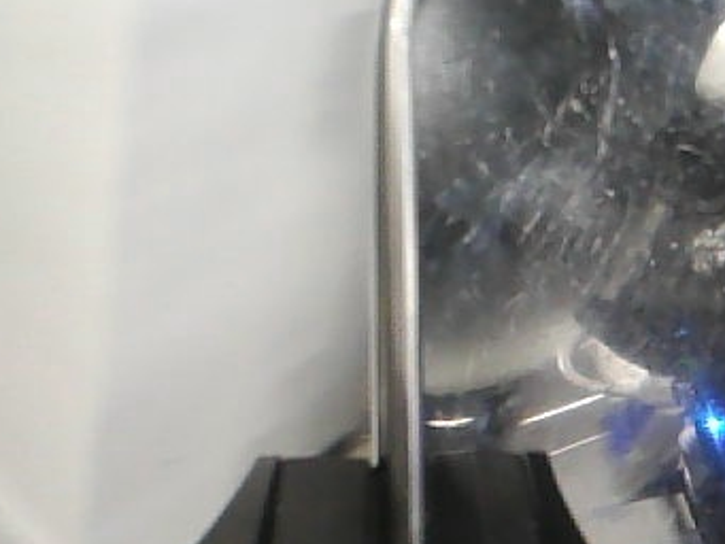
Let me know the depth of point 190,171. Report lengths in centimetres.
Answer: 87.4 centimetres.
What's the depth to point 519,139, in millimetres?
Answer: 159 millimetres.
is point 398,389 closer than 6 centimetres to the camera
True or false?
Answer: False.
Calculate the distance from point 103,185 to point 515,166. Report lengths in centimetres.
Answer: 70.6 centimetres.
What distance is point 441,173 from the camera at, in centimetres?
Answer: 15.6 centimetres.
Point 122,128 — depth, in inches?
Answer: 31.8 inches.
